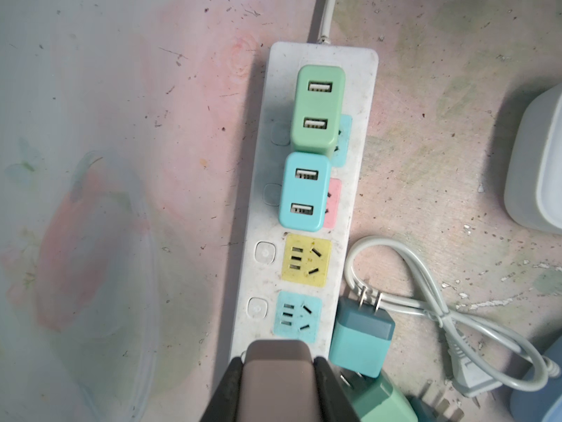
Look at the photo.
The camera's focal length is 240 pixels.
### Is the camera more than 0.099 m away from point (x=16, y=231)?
Yes

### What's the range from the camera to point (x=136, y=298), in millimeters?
About 229 mm

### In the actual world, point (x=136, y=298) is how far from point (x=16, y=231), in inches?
About 6.0 in

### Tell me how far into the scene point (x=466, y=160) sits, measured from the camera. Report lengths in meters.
About 0.194 m

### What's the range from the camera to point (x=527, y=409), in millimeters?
About 172 mm

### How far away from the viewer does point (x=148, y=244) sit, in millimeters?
About 227 mm

